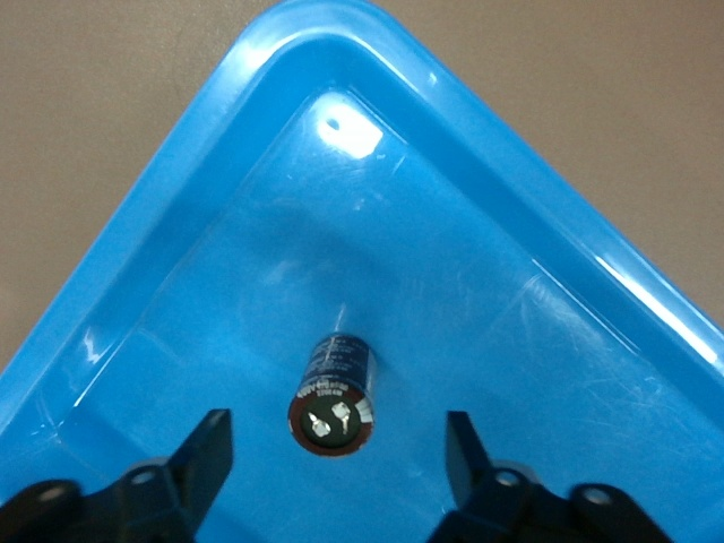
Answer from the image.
Query: What is the distance between the camera and the blue tray seen at [169, 226] (inches)? No need to be exact. Return JSON.
Result: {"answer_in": 7}
Query: What is the distance between the camera and the capacitor seen at [336, 390] (inches)? No need to be exact. Return JSON.
Result: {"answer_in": 6}
Query: What is the distance between the camera and the surface at [479, 322] (inches)? No need to be exact. Return JSON.
Result: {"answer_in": 8}
Query: What is the distance between the camera and the surface at [533, 511] (inches)? No need to be exact. Return JSON.
Result: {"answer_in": 4}
Query: What is the distance between the camera and the surface at [704, 118] (inches)? No need to be exact. Return JSON.
Result: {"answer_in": 7}
